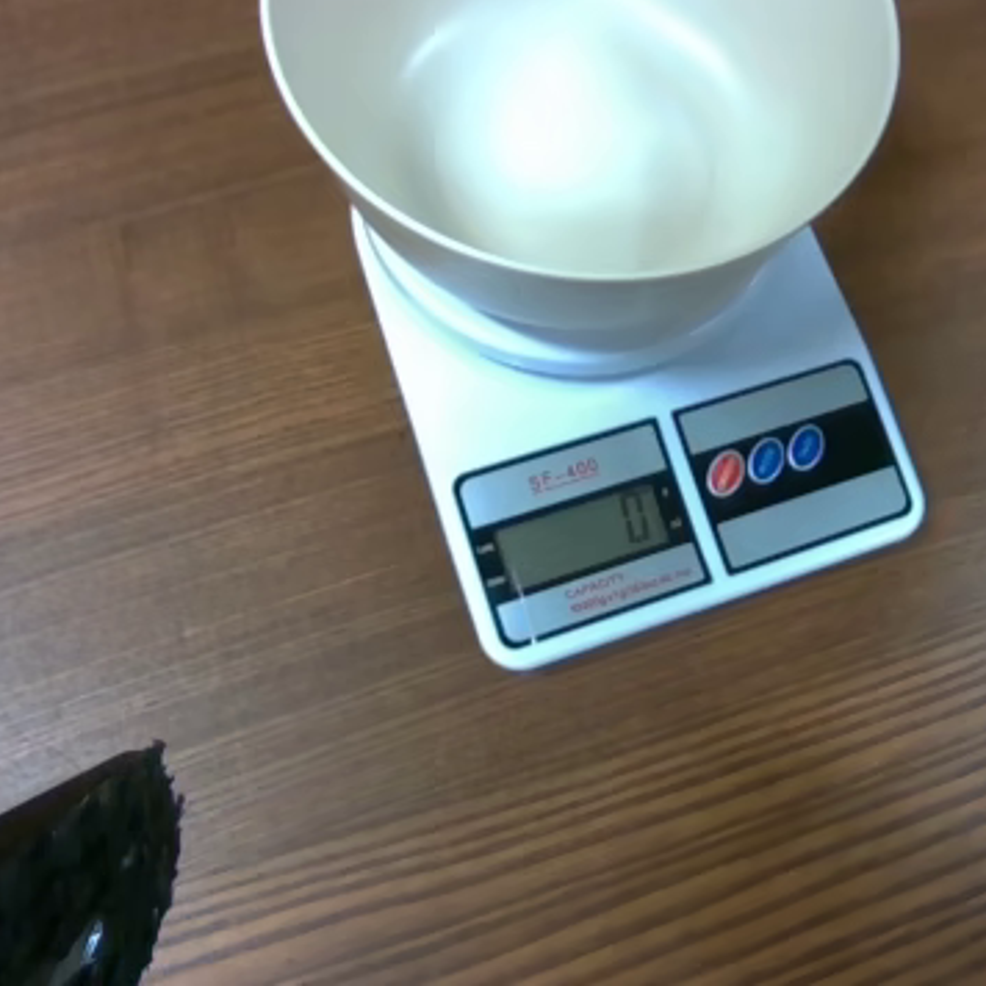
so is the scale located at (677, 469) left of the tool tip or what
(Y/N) N
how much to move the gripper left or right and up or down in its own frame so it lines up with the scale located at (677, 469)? 2.0 cm right, 4.8 cm down
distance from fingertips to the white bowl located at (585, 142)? 24.7 cm
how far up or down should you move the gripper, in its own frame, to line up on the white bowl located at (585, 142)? 4.5 cm up
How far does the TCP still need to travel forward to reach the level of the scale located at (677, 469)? 18.9 cm
